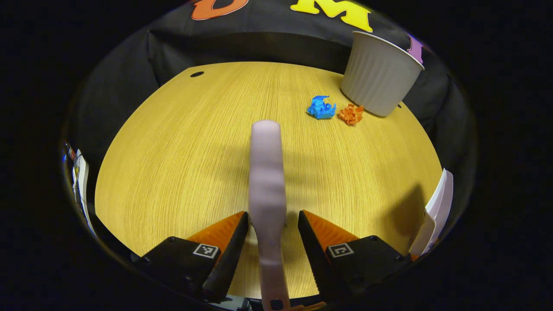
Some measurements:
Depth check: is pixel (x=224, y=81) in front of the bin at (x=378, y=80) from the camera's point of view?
Nope.
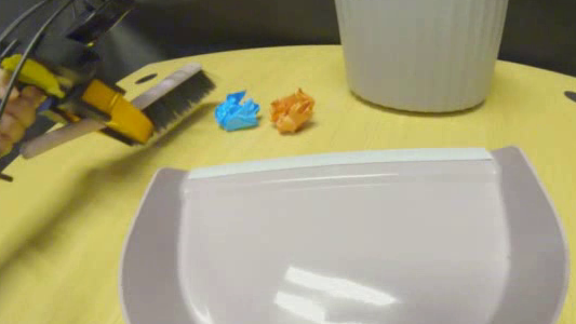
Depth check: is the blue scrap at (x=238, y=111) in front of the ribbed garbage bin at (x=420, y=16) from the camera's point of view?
Nope.
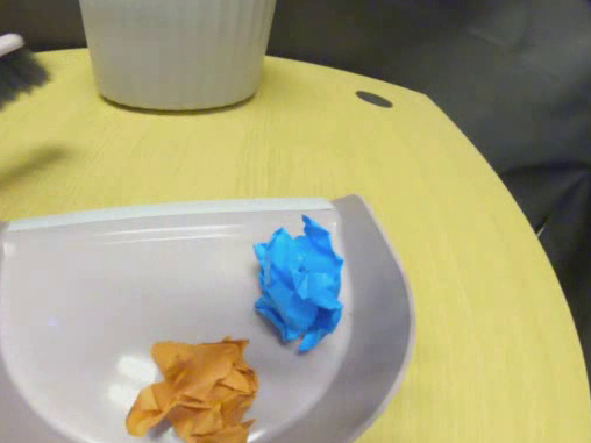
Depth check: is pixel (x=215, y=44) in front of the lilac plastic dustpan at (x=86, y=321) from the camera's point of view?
Nope.
